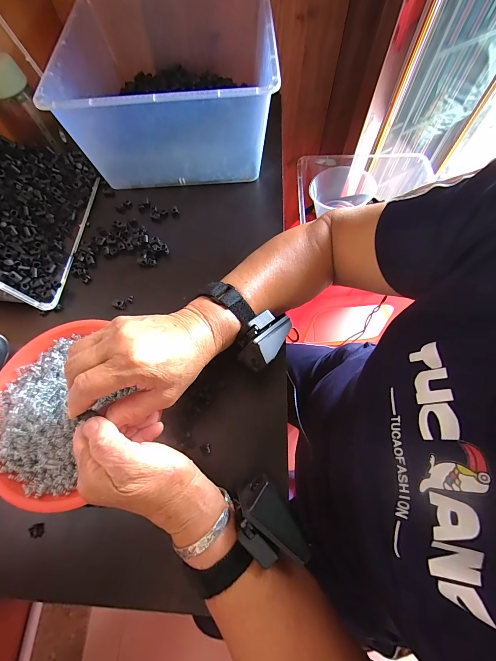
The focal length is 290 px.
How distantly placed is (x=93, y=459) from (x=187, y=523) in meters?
0.085

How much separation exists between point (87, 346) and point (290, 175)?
79.6cm

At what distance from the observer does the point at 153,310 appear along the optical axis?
0.398 metres

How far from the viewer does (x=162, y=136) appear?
38.7 centimetres

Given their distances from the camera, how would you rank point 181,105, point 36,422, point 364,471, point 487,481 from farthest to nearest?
point 181,105 > point 36,422 > point 364,471 > point 487,481

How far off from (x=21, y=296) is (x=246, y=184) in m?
0.358

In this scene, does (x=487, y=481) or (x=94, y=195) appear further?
(x=94, y=195)

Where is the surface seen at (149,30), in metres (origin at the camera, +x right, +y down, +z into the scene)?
(-0.171, -0.522, 0.491)

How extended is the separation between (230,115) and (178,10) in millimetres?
298

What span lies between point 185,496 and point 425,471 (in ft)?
0.584

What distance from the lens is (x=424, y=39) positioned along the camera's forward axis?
1.736 feet

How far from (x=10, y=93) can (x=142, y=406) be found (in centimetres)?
50.4

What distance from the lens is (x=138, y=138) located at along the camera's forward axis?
0.387 meters

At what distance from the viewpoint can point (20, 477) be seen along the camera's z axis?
0.294 metres

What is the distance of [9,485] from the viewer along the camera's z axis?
0.951 ft

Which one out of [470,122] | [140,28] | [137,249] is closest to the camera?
[137,249]

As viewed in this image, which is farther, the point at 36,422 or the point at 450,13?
the point at 450,13

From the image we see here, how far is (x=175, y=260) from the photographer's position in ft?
1.393

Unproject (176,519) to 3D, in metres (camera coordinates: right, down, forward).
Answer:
(-0.054, 0.141, 0.223)

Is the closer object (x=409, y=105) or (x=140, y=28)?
(x=140, y=28)

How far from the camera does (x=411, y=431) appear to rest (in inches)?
9.23

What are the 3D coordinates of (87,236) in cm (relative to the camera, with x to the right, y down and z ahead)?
(-24.1, -14.3, 43.0)

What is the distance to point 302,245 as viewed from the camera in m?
0.330
